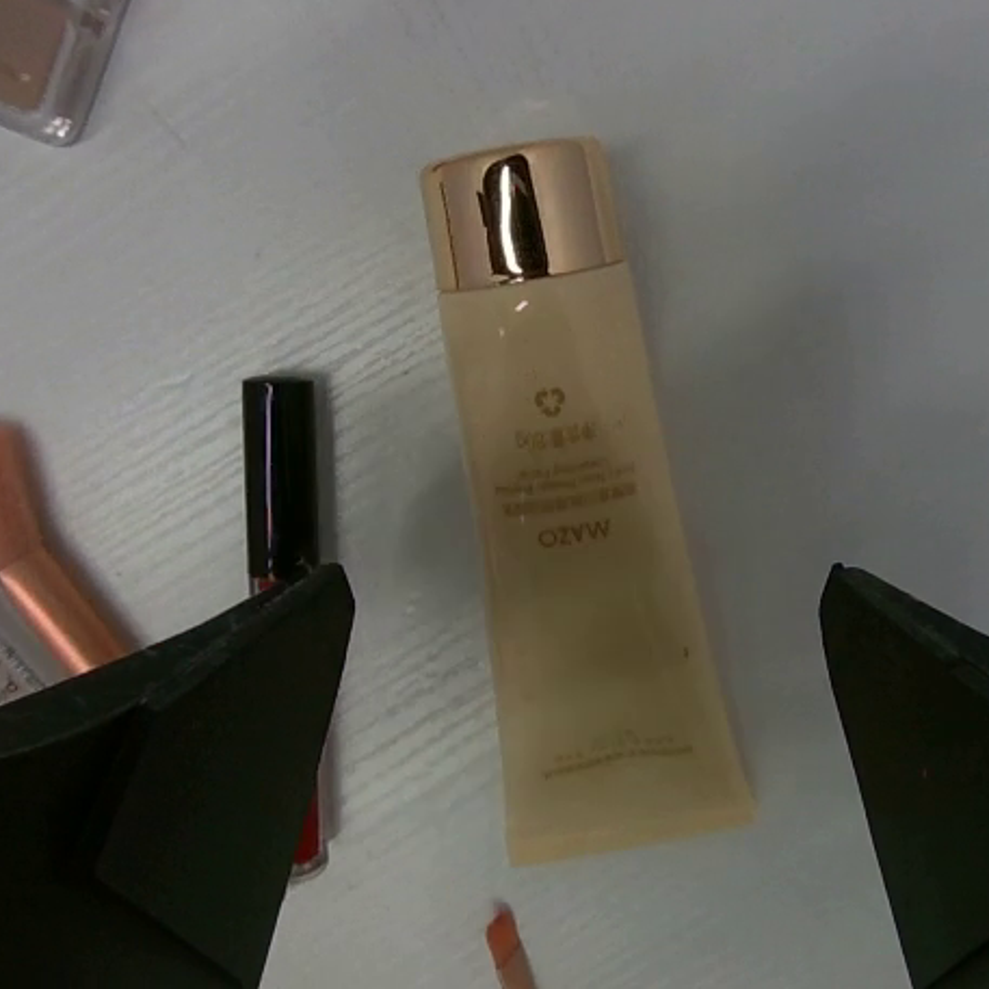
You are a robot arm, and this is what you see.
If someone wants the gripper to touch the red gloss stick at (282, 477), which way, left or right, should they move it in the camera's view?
Left.
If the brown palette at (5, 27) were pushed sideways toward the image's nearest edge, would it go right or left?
Left.
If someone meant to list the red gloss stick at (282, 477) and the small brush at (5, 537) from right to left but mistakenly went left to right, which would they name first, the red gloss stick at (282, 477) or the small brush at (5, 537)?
The small brush.
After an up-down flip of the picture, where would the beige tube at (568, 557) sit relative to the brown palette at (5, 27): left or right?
Right.
